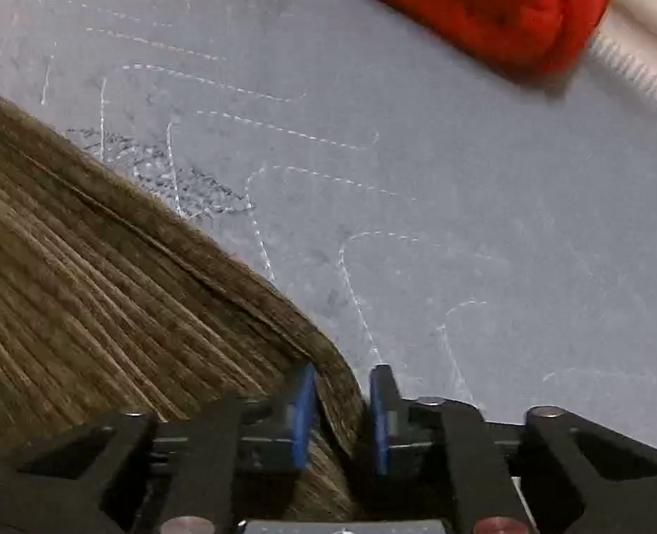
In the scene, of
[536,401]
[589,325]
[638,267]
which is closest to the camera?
[536,401]

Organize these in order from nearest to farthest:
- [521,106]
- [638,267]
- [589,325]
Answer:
[589,325]
[638,267]
[521,106]

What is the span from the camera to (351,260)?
25.7 cm

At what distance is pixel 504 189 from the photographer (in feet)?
1.188

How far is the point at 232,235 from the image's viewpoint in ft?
0.784

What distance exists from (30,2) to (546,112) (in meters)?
0.498

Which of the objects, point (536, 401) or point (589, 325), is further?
point (589, 325)

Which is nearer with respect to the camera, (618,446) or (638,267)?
(618,446)

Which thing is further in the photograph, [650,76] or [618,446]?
[650,76]

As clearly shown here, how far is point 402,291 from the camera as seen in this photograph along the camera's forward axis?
0.255 m

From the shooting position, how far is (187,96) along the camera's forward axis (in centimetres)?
30.2

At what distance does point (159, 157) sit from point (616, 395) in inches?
10.95

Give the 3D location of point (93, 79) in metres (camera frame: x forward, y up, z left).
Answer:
(0.281, 0.110, 0.142)

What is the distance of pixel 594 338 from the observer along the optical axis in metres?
0.287

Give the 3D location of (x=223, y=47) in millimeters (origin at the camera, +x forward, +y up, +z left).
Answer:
(357, 158, 77)

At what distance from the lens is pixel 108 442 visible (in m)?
0.085

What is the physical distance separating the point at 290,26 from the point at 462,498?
429 millimetres

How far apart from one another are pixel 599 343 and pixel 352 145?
0.195m

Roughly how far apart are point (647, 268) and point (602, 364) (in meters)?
0.150

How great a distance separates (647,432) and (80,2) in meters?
0.482

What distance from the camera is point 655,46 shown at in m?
0.888

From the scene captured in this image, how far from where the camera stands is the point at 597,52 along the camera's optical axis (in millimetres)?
904

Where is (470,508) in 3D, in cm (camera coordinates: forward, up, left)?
(6.4, -3.2, -1.9)
